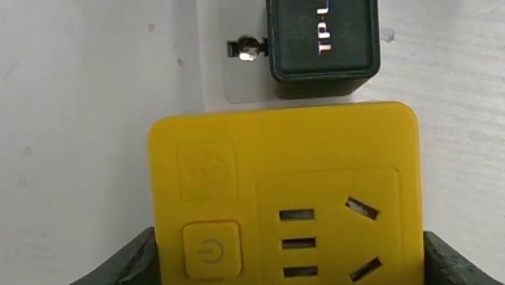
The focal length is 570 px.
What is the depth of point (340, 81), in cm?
13.6
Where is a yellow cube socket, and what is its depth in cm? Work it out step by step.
Pixel: (287, 234)
Opposite edges: (159, 248), (421, 231)
Apparent span = √((421 − 159)² + (248 − 231)²) = 263 px
Real span ≈ 5.6 cm
Distance = focal length × real span / apparent span = 570 × 5.6 / 263 = 12.1 cm
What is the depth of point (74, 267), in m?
0.214
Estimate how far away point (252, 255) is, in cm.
12.2
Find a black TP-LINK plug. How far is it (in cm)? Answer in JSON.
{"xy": [321, 13], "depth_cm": 13.1}
